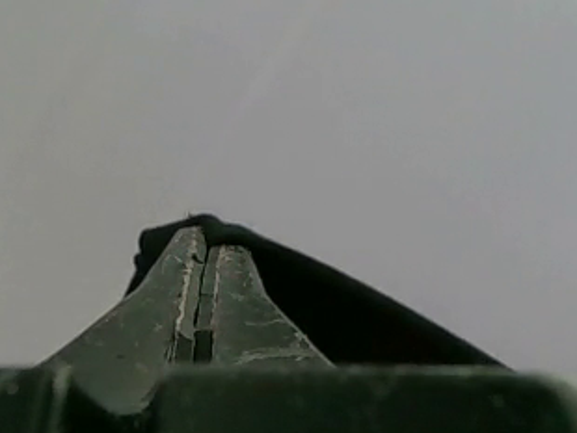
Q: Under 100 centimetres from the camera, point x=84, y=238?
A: Yes.
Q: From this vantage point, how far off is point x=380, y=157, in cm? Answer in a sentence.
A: Point x=380, y=157 sits 88.1 centimetres from the camera.
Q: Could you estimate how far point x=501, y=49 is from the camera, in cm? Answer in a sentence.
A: The camera is separated from point x=501, y=49 by 87.8 centimetres.
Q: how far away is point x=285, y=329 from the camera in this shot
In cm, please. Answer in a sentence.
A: Point x=285, y=329 lies at roughly 9.4 centimetres from the camera.
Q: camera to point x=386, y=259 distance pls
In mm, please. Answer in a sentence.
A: Point x=386, y=259 lies at roughly 913 millimetres from the camera.
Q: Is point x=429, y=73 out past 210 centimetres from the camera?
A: No.
